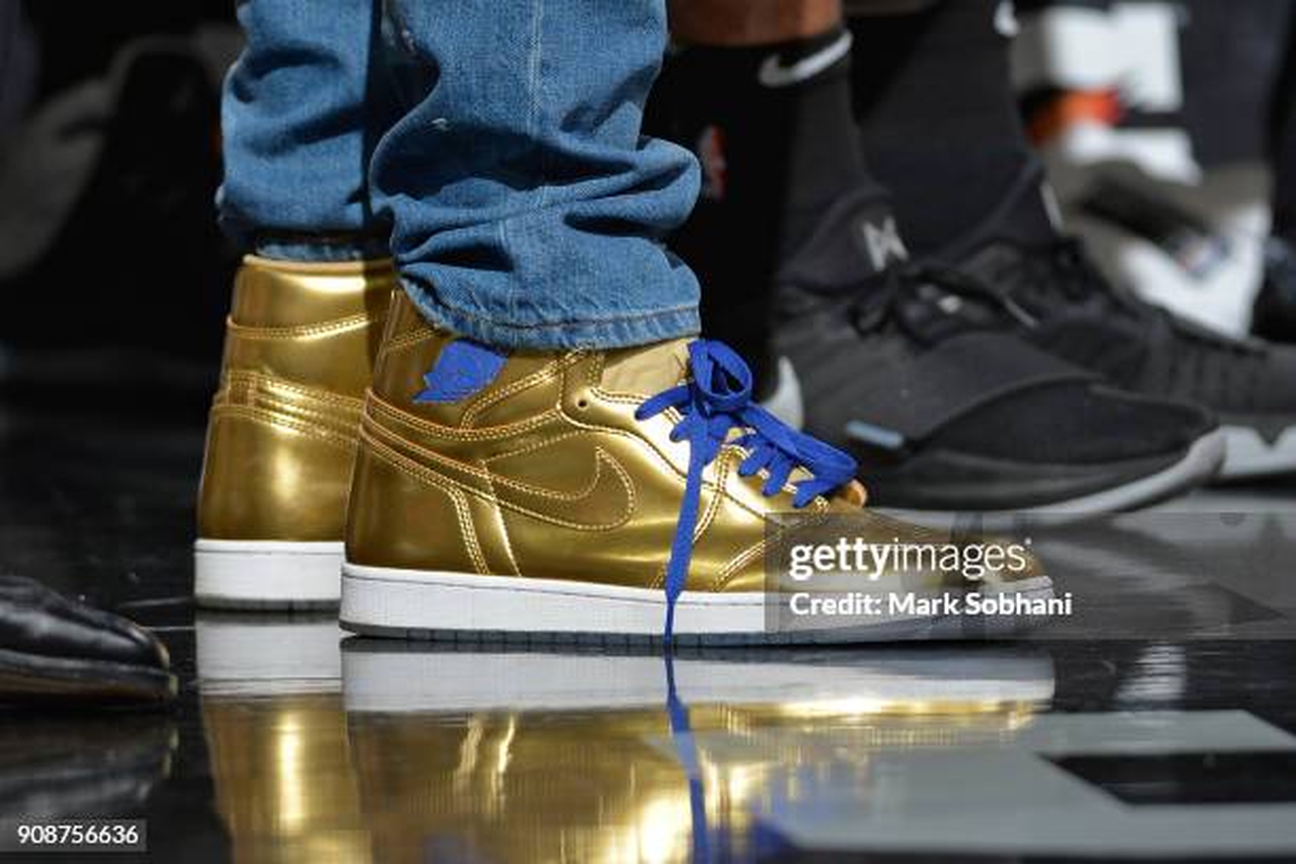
How far is the blue shoelace from me, looking through this camera, in meters? No need to be exact.
Around 1.4m.
Confirm or deny: the black sneaker at (966,392) is wider than 0.21m.
nope
What's the depth to the black sneaker at (966,392), in meters? No need to be exact.
About 1.8m from the camera.
The metallic gold leather upper at (558,475): how wide, in meters? No need to be exact.
Close to 0.1m.
